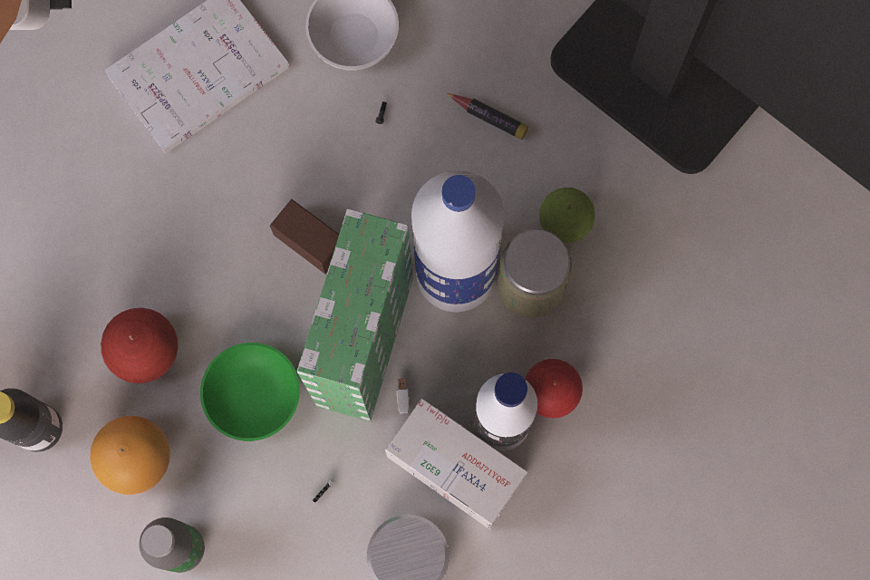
I want to know how far the plug @ (402, 397) is from the camera. (in cm)

In this image, the depth of the plug @ (402, 397) is roughly 158 cm.

Estimate the camera's range to the bowl @ (249, 391). (in cm)

The photo places the bowl @ (249, 391) at a depth of 159 cm.

Length of the straight line joining the block @ (305, 235) and the marker @ (491, 116) (cm)?

The block @ (305, 235) and the marker @ (491, 116) sit about 25 cm from each other.

Between the plug @ (402, 397) and the bowl @ (249, 391), how far is it (cm)?

The real-world distance between the bowl @ (249, 391) and the plug @ (402, 397) is approximately 17 cm.

Compute the depth of point (596, 526) in camera coordinates. (in cm)

Relative to the camera, point (596, 526) sits at a depth of 156 cm.

